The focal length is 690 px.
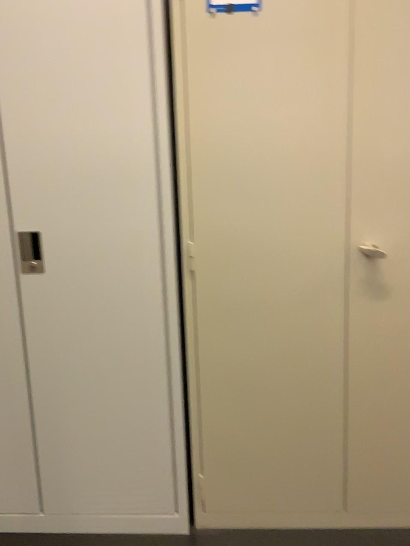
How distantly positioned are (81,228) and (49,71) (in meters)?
0.47

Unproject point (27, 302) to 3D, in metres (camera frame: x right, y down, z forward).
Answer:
(-0.56, 0.09, 2.12)

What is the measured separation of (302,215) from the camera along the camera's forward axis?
2.06m

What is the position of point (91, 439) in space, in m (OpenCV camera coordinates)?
(-0.37, 0.55, 2.24)

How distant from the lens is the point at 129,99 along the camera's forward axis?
6.40ft

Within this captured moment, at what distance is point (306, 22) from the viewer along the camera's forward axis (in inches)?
75.7

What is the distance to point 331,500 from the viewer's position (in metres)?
2.32

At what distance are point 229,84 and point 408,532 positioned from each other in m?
1.55

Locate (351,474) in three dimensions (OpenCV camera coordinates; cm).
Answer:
(48, 66, 229)

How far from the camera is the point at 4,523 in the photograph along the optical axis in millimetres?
2312

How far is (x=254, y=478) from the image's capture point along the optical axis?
2.29m

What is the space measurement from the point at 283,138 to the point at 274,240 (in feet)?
1.00

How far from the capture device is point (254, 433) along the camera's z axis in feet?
7.38

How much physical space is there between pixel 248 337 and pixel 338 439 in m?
0.46

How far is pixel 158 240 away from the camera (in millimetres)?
2056

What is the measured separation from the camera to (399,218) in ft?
6.80

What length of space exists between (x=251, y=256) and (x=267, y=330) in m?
0.24
